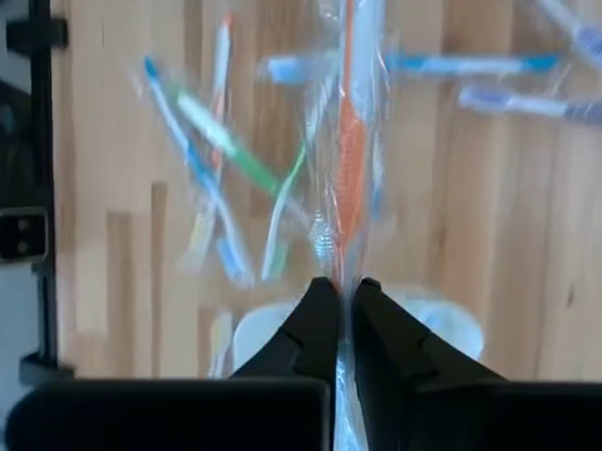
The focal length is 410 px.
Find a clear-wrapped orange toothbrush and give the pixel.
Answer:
(345, 138)

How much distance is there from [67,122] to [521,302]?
38.6 cm

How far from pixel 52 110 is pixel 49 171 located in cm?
5.2

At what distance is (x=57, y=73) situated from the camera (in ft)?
1.143

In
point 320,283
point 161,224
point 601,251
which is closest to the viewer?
point 320,283

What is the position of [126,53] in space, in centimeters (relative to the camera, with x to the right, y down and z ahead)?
(-14.2, -14.0, 33.0)

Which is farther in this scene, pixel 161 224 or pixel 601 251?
pixel 161 224

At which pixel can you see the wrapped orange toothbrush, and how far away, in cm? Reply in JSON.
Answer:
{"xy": [340, 266], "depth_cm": 10.1}

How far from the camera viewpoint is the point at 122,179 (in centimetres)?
34.1

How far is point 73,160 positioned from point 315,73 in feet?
0.726

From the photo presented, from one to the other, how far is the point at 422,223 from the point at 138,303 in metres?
0.242

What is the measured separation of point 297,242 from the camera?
1.006 ft

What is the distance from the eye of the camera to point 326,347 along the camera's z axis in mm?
68

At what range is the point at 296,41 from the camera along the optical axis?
0.296 meters

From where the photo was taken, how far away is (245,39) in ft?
1.001

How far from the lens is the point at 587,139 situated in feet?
0.840

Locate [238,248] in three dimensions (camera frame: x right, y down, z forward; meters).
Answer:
(-0.047, 0.018, 0.309)

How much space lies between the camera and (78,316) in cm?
36.5

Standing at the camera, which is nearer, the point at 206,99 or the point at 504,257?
the point at 504,257
